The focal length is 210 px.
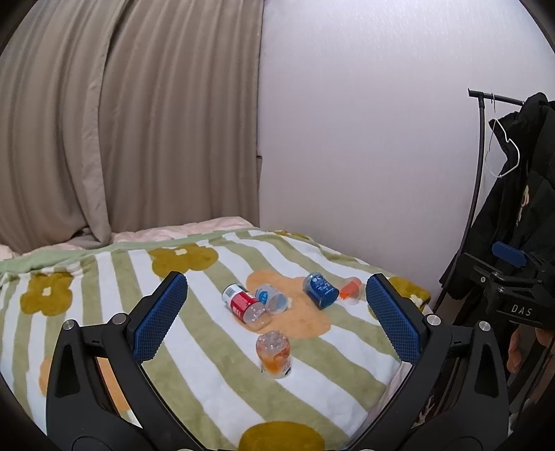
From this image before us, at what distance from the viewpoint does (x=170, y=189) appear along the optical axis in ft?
3.381

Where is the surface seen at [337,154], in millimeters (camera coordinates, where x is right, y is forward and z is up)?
(257, 913, 295)

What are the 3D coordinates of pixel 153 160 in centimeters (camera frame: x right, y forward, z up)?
(-64.4, 94.3, 30.6)

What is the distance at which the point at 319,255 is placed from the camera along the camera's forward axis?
783 millimetres

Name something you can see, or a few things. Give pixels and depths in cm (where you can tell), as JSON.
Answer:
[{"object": "clothes rack", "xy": [481, 138]}, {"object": "red-labelled cup", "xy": [245, 305], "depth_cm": 45.9}, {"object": "small orange cup", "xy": [350, 291], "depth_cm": 56.2}, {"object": "clear blue-printed cup", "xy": [272, 301]}, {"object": "striped flower blanket", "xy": [104, 291], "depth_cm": 45.5}, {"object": "orange-labelled clear cup", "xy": [274, 354]}]

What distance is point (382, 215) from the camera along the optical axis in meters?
0.819

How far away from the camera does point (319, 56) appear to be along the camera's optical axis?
0.831 m

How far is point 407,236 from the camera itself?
2.463 feet

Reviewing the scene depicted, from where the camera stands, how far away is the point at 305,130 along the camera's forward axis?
1008 millimetres

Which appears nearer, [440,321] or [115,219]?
[440,321]

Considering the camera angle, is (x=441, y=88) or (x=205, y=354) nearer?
(x=205, y=354)

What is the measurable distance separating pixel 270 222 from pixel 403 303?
4.132 ft

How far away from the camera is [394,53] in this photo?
0.585 m

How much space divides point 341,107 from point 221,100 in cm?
67.6

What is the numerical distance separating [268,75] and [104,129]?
0.960 m

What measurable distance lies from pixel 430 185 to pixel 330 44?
0.795 m

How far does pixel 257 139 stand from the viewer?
1265 mm

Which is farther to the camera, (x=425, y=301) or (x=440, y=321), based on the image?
(x=425, y=301)
